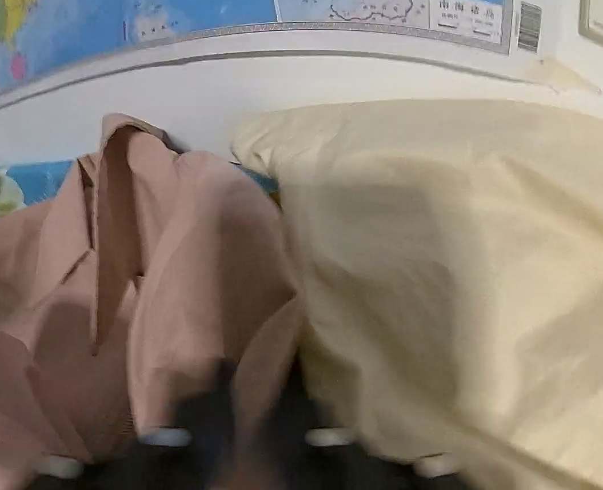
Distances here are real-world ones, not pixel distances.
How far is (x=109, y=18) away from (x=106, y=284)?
0.635 feet

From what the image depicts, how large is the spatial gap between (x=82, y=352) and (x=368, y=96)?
233 mm

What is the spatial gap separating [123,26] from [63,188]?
154 mm

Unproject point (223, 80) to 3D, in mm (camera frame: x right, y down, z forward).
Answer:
(-47, -109, 209)

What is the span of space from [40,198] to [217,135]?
0.28 metres

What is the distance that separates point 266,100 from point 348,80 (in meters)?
0.06

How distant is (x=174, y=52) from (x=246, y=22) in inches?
2.33

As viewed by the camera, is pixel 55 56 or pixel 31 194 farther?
pixel 31 194

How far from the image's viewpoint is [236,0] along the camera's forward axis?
0.16 m

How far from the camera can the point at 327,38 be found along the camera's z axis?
16.8cm

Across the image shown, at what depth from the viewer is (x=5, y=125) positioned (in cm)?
30.7

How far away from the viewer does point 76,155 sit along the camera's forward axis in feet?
1.03

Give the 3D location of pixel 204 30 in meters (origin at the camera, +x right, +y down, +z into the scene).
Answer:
(-0.054, -0.136, 0.184)

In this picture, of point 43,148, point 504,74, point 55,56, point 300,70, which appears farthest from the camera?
point 43,148

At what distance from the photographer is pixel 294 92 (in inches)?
7.82

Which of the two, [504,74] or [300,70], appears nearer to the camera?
[504,74]

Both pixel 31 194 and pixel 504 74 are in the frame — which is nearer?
pixel 504 74

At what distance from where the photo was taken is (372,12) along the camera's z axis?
149mm

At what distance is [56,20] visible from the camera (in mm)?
189

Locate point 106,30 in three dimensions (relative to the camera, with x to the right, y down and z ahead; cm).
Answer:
(-13.4, -16.5, 19.5)

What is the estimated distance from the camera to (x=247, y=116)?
0.725 ft

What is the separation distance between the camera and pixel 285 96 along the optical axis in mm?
203

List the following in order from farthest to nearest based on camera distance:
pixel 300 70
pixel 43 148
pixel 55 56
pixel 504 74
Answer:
pixel 43 148 > pixel 55 56 > pixel 300 70 > pixel 504 74
